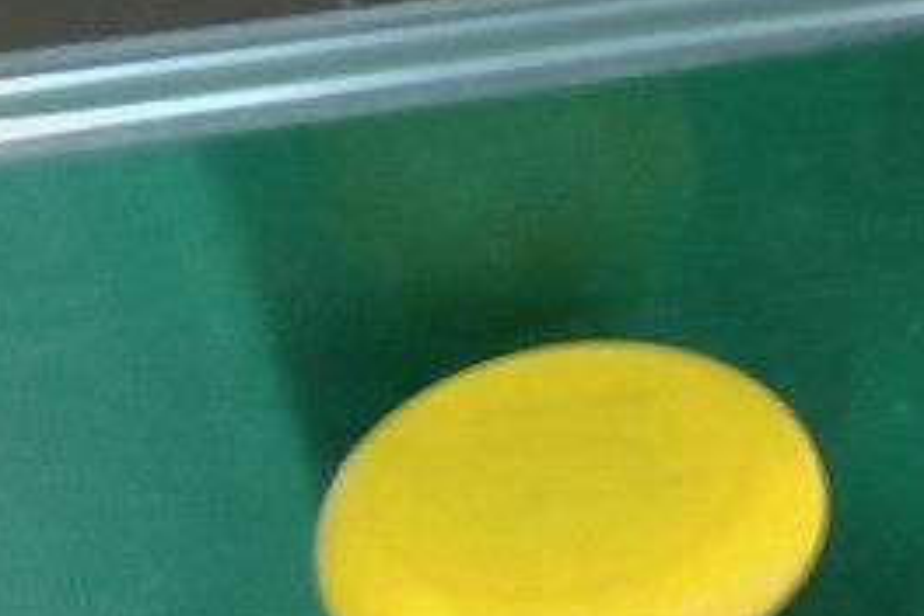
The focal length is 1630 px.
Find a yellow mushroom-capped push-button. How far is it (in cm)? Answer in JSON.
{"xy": [572, 519], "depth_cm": 13.0}
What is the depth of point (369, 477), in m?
0.135
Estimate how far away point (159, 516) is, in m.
0.149
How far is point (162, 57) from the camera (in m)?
0.146
